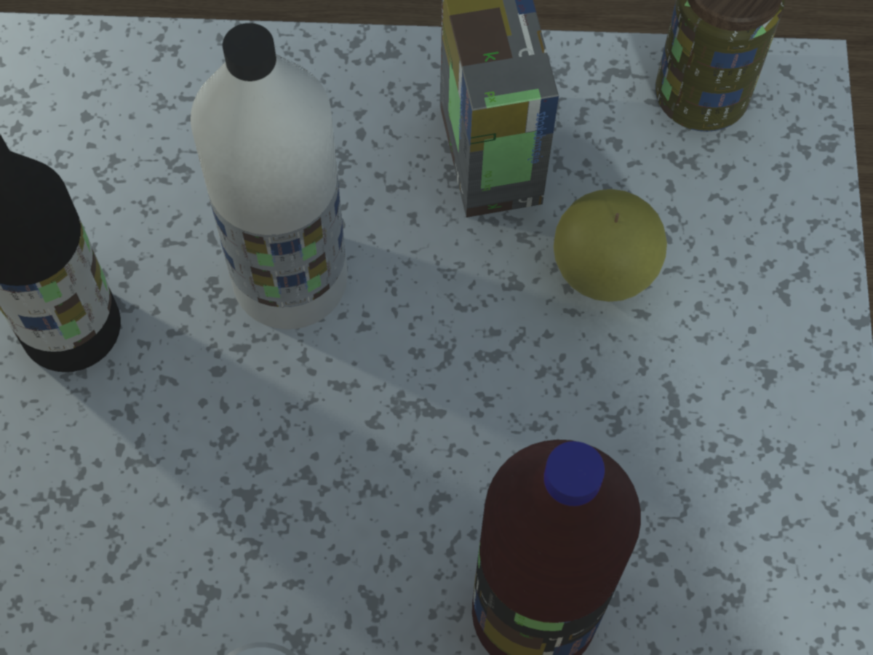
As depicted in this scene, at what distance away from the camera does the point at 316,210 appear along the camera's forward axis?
1.02 meters

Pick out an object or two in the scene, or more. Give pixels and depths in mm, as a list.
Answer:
- box (497, 102): 1063 mm

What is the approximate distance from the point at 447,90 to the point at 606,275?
0.19m

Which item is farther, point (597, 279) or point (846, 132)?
point (846, 132)

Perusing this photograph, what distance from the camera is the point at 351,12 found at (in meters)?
2.40

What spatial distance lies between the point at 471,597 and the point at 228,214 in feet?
1.04

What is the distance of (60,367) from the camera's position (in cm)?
114.4

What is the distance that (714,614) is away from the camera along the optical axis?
42.62 inches

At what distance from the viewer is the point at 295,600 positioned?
108.4cm

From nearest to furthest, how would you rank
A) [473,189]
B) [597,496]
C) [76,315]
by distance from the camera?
[597,496], [76,315], [473,189]

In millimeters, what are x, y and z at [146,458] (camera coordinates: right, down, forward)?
(-210, 95, 1125)

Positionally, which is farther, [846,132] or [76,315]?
[846,132]

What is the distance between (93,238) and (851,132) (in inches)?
23.77

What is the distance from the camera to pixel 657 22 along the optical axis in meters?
2.39

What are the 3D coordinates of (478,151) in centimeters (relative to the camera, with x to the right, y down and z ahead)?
(3.0, -12.6, 111.5)

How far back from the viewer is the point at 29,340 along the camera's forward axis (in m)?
1.10

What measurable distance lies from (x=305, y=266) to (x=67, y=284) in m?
0.16

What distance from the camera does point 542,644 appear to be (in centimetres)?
97.7
